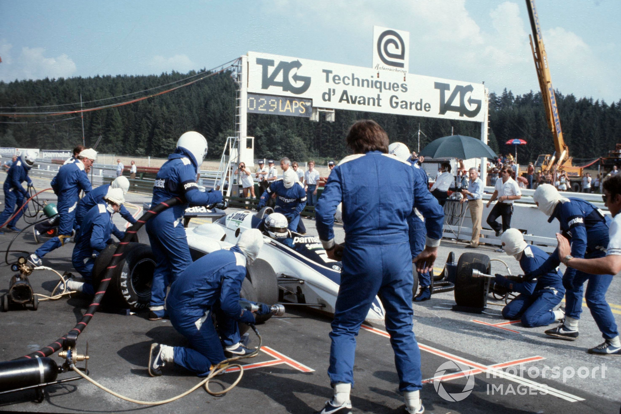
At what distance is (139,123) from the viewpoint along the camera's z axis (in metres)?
44.5

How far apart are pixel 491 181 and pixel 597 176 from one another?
41.7 ft

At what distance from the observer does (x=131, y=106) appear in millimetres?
45062

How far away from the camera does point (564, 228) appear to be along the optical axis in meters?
5.10

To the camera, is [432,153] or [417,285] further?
[432,153]

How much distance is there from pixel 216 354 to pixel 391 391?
1354 mm

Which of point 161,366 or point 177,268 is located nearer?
point 161,366

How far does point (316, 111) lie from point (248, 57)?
3655 mm

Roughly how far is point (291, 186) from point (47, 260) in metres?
4.30

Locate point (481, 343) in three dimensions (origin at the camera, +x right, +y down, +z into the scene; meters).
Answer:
(1.73, 1.38, 5.18)

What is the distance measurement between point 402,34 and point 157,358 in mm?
20856

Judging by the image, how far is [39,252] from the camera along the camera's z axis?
24.4 ft

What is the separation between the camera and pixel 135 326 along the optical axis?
5.16 meters

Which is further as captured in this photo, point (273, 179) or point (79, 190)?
point (273, 179)

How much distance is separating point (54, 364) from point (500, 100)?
74.1 m

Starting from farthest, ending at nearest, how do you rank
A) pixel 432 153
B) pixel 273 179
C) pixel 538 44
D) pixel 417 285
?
1. pixel 538 44
2. pixel 273 179
3. pixel 432 153
4. pixel 417 285

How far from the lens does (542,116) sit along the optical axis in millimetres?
59062

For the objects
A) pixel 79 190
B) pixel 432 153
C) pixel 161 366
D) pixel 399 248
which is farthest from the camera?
pixel 432 153

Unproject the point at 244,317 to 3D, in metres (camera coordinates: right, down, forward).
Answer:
(-0.52, 0.86, 4.00)

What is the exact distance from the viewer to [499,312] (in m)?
6.47

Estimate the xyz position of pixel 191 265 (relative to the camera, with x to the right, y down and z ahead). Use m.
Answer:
(-0.94, 0.46, 4.03)

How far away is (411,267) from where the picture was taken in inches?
129

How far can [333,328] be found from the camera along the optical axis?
3.32m
